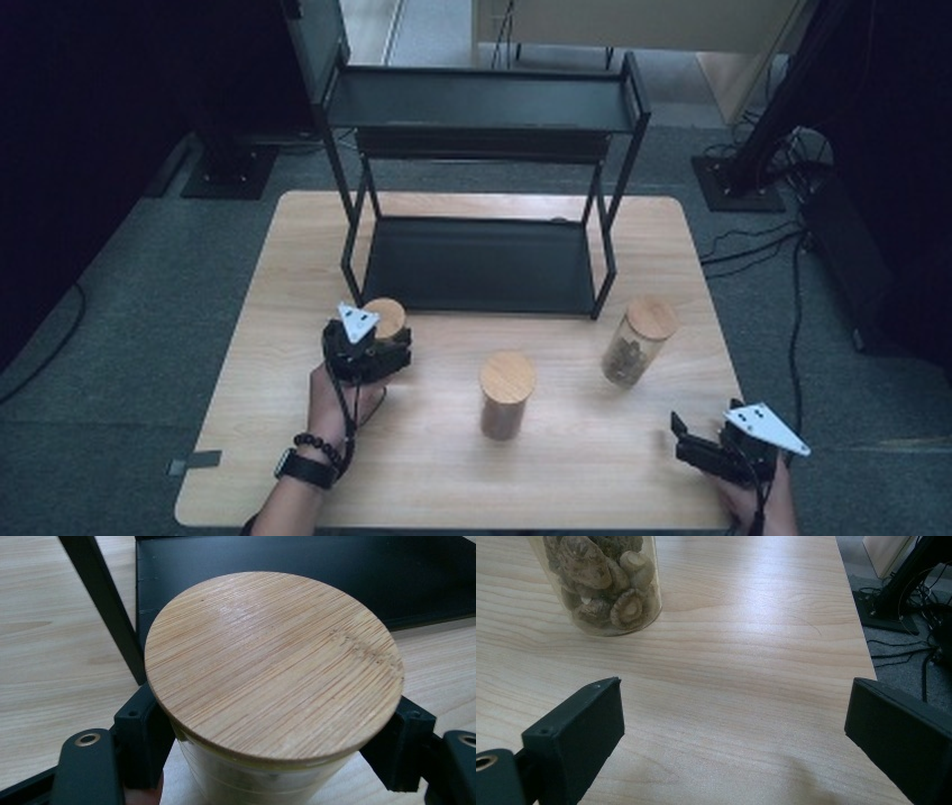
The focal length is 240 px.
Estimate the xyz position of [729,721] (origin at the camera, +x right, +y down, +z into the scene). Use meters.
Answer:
(0.009, 0.026, 0.125)

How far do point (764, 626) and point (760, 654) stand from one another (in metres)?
0.028

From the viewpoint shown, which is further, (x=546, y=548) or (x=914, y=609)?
(x=914, y=609)

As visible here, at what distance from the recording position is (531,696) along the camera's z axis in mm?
127

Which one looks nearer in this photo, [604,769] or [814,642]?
[604,769]

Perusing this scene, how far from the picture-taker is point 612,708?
8.1 cm

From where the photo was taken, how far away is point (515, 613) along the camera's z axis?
16.6 cm

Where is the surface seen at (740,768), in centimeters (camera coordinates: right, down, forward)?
(1.3, 4.5, 11.1)

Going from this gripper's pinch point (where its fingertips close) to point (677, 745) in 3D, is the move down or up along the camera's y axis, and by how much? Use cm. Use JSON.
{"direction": "down", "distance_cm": 2.8}

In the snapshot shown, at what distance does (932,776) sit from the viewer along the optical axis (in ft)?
0.201

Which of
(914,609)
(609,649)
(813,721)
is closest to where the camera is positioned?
(813,721)

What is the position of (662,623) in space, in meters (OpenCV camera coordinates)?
(-0.034, -0.033, 0.168)

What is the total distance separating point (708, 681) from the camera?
140mm

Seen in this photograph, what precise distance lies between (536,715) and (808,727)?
13.8 centimetres

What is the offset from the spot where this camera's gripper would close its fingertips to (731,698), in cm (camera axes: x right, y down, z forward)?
(0.1, 0.7, 2.2)

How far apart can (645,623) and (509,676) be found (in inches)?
3.19

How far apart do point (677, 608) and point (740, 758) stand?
0.380 ft

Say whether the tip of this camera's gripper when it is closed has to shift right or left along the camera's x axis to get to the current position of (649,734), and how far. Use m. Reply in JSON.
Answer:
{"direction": "left", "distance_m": 0.040}

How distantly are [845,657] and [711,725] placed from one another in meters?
0.101

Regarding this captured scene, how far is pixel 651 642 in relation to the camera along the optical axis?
0.156 meters

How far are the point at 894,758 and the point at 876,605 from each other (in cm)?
148.4

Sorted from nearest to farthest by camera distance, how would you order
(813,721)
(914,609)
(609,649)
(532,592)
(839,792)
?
(839,792)
(813,721)
(609,649)
(532,592)
(914,609)

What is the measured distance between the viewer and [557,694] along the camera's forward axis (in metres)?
0.129

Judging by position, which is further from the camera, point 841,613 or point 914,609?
point 914,609

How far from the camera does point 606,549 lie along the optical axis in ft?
0.396

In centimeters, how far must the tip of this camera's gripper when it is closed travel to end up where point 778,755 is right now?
3.9

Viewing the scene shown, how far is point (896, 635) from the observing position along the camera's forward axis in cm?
121.7
